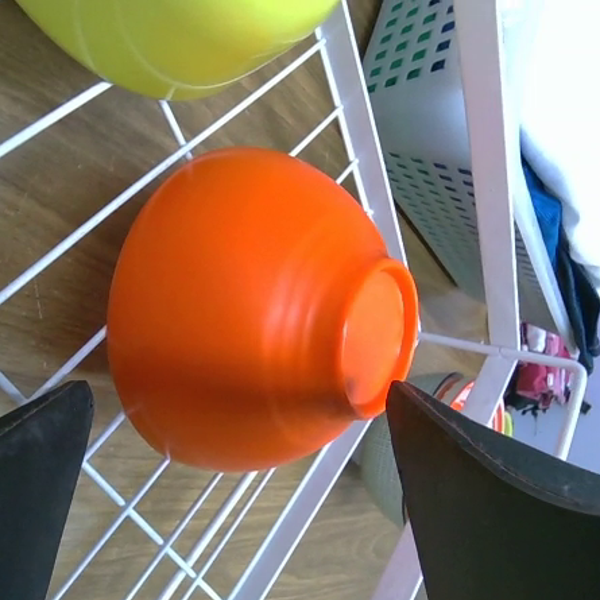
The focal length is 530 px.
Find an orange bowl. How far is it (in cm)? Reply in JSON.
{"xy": [263, 310], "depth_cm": 13.4}
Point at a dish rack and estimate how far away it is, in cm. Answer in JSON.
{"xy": [479, 23], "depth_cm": 17.0}
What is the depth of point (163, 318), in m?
0.14
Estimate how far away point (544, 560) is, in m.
0.07
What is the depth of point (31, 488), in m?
0.11
